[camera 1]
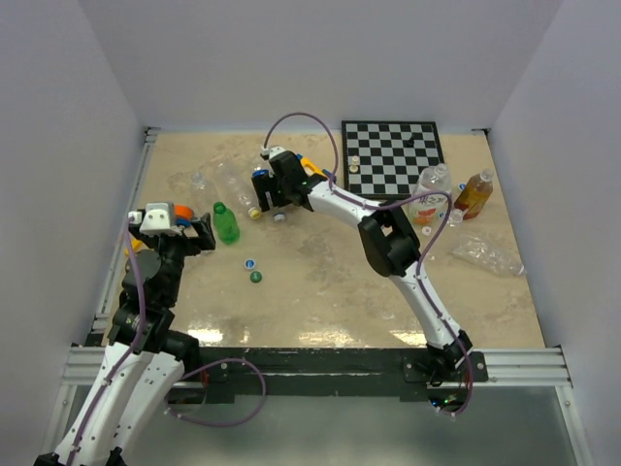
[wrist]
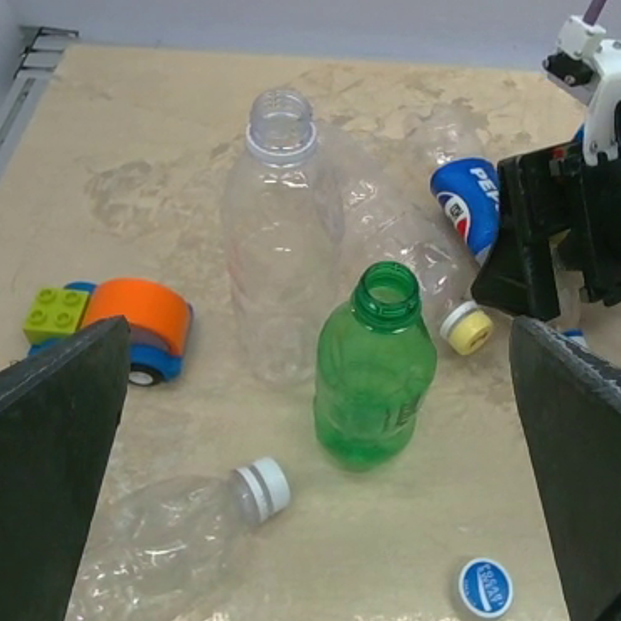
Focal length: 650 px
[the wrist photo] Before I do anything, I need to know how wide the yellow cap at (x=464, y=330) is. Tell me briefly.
Best guess: 3.2 cm.
